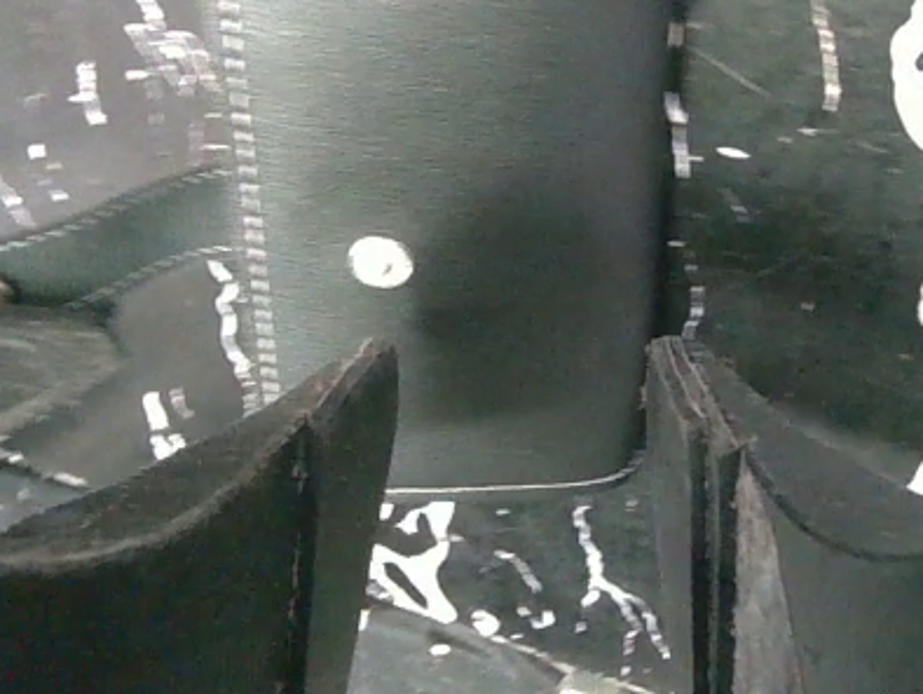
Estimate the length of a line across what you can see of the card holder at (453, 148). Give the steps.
Actual span ≈ 7.5 cm
Opposite edges: (233, 203), (664, 225)
Apparent span = √((664 - 233)² + (225 - 203)²) = 432 px
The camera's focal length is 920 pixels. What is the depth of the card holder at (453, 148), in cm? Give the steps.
Distance from the camera = focal length · actual span / apparent span = 920 · 7.5 / 432 = 16.0 cm
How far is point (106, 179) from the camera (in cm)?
24.4
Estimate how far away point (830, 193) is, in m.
0.161
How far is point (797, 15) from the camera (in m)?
0.154
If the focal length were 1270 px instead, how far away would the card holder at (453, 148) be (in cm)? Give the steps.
Distance from the camera = focal length · actual span / apparent span = 1270 · 7.5 / 432 = 22.0 cm
